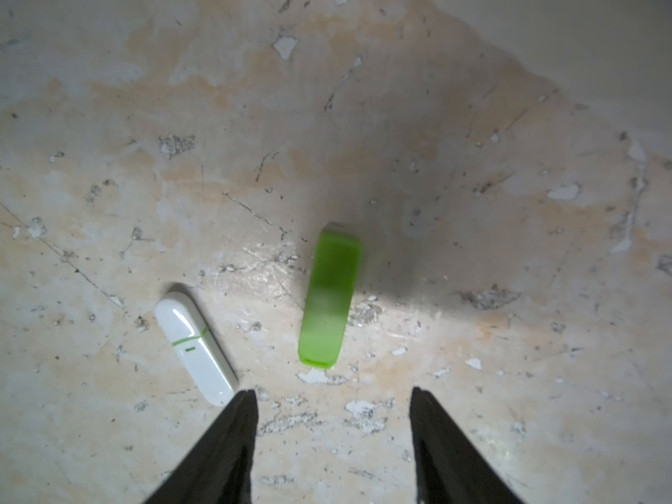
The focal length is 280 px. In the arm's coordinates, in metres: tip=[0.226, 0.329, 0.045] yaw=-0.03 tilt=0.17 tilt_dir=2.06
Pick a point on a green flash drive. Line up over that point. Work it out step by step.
Green flash drive: at (327, 297)
Where the gripper would land: (329, 354)
Offset right in the image ≈ -0.001 m
Offset up in the image ≈ 0.026 m
Image right, in the arm's axes = (cos(yaw), sin(yaw)) = (cos(-0.03), sin(-0.03)) = (1.000, -0.030)
Image up, in the arm's axes = (-sin(yaw), cos(yaw)) = (0.030, 1.000)
Move = offset right * image right + offset up * image up = -0.001 * (1.000, -0.030) + 0.026 * (0.030, 1.000) = (0.000, 0.026) m
Target = tip + move = (0.226, 0.329) + (0.000, 0.026) = (0.226, 0.355) m
Length of the move = sqrt(0.000^2 + 0.026^2) = 0.026 m
Lined up before the move (within 0.02 m)? 0.026 >= 0.02, so no
